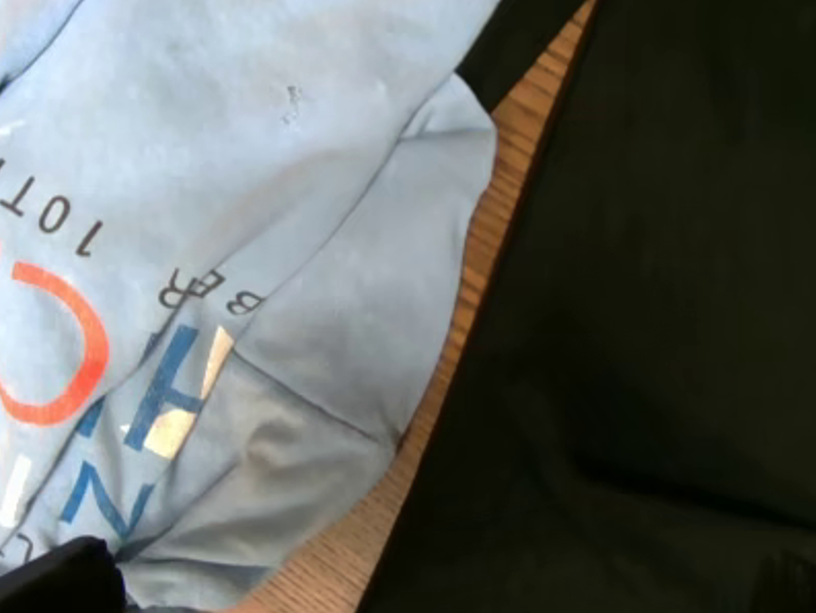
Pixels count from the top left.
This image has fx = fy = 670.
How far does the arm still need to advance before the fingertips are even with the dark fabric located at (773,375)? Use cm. About 13.6 centimeters
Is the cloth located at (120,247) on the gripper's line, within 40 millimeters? No
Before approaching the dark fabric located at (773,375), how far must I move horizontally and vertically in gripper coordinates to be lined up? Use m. Right by 0.120 meters, then down by 0.043 meters
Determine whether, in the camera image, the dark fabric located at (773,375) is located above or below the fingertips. Above
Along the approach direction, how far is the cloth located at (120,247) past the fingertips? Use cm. About 14.7 centimeters
